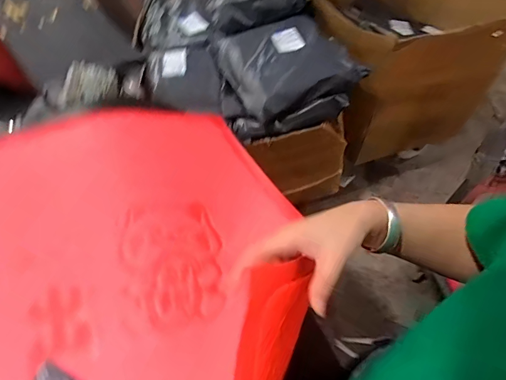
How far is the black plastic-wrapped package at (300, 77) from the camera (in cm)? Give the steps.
Edges: (216, 44), (367, 73)
Physical size ≈ 48.1 cm
Size in the image = √((367 - 216)² + (73 - 44)²) = 154 px
Focal length ≈ 360 px
Depth = focal length × physical size / size in the image = 360 × 48.1 / 154 = 112.4 cm
